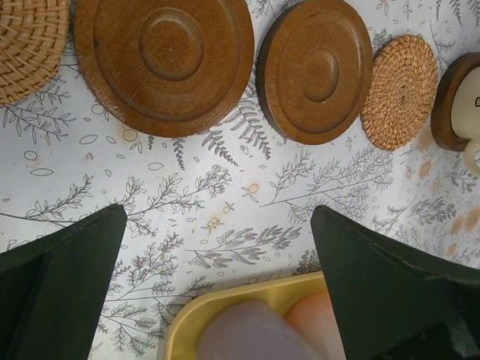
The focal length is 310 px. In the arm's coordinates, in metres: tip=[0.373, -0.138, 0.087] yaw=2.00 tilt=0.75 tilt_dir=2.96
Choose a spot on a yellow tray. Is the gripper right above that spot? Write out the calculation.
Yellow tray: at (281, 293)
Where the gripper would land: (166, 171)
Error right in the image ≈ 0.104 m
Error up in the image ≈ -0.133 m
Image right, in the arm's axes = (cos(yaw), sin(yaw)) = (cos(2.00), sin(2.00)) = (-0.416, 0.909)
Image up, in the arm's axes = (-sin(yaw), cos(yaw)) = (-0.909, -0.416)
Move = error right × image right + error up × image up = 0.104 × (-0.416, 0.909) + (-0.133) × (-0.909, -0.416) = (0.078, 0.150) m
New position = tip + move = (0.373, -0.138) + (0.078, 0.150) = (0.451, 0.012) m
Length of the move = √(0.078² + 0.150²) = 0.169 m
Lined up (within 0.02 m)? 0.169 ≥ 0.02, so no
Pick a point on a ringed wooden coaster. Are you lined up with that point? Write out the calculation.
Ringed wooden coaster: at (443, 133)
Where the gripper would land: (166, 171)
Error right in the image ≈ 0.304 m
Error up in the image ≈ 0.007 m
Image right, in the arm's axes = (cos(yaw), sin(yaw)) = (cos(2.00), sin(2.00)) = (-0.416, 0.909)
Image up, in the arm's axes = (-sin(yaw), cos(yaw)) = (-0.909, -0.416)
Move = error right × image right + error up × image up = 0.304 × (-0.416, 0.909) + 0.007 × (-0.909, -0.416) = (-0.133, 0.273) m
New position = tip + move = (0.373, -0.138) + (-0.133, 0.273) = (0.240, 0.135) m
Length of the move = √((-0.133)² + 0.273²) = 0.304 m
Lined up (within 0.02 m)? 0.304 ≥ 0.02, so no
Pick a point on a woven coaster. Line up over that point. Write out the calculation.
Woven coaster: at (396, 111)
Where the gripper would land: (166, 171)
Error right in the image ≈ 0.227 m
Error up in the image ≈ 0.034 m
Image right, in the arm's axes = (cos(yaw), sin(yaw)) = (cos(2.00), sin(2.00)) = (-0.416, 0.909)
Image up, in the arm's axes = (-sin(yaw), cos(yaw)) = (-0.909, -0.416)
Move = error right × image right + error up × image up = 0.227 × (-0.416, 0.909) + 0.034 × (-0.909, -0.416) = (-0.125, 0.192) m
New position = tip + move = (0.373, -0.138) + (-0.125, 0.192) = (0.248, 0.054) m
Length of the move = √((-0.125)² + 0.192²) = 0.229 m
Lined up already (within 0.02 m)? 0.229 ≥ 0.02, so no
